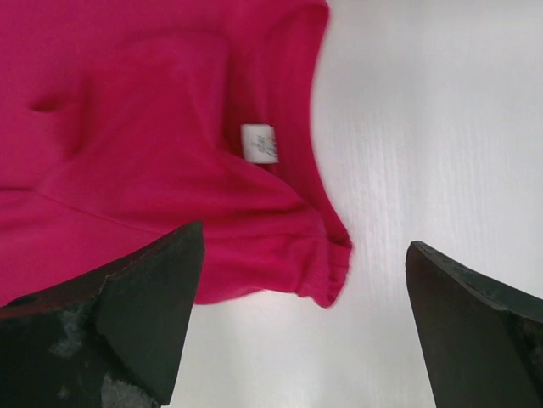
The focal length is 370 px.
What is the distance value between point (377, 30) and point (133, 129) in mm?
186

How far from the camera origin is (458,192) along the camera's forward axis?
271 millimetres

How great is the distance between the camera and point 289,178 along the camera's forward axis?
0.890 ft

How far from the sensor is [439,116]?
10.27 inches

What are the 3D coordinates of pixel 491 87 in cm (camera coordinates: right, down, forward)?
(16.3, -8.6, 25.5)

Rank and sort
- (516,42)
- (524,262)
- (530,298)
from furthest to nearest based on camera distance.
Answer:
(524,262), (516,42), (530,298)

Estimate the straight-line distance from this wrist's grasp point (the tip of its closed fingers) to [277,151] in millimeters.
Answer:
130

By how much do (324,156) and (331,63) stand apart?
0.217 ft

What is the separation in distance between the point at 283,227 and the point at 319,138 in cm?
7.1

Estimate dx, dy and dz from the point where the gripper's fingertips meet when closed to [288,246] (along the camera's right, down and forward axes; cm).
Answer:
(0.1, 1.4, 13.0)

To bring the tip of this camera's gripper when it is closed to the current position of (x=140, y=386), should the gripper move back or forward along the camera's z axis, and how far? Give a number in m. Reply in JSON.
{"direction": "back", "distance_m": 0.049}

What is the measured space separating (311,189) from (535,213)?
0.18 meters

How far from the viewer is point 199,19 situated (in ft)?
0.84

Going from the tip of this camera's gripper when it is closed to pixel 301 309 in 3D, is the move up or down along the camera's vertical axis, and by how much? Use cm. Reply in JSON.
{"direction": "down", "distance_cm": 6.8}

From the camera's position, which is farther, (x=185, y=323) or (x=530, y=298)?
(x=185, y=323)

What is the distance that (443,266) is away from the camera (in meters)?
0.11

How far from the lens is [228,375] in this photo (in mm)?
310

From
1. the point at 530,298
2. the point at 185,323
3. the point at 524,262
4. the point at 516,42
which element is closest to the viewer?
the point at 530,298

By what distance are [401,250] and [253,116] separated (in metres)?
0.15

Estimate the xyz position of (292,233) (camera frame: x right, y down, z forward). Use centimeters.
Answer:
(1.6, 2.2, 27.7)

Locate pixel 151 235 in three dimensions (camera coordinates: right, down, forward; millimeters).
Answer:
(-89, 24, 285)

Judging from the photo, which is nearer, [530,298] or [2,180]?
[530,298]

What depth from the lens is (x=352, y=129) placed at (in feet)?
0.87

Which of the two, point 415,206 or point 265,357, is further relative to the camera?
point 265,357

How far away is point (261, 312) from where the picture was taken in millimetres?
298

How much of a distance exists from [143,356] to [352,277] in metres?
0.21

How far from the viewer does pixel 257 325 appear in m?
0.30
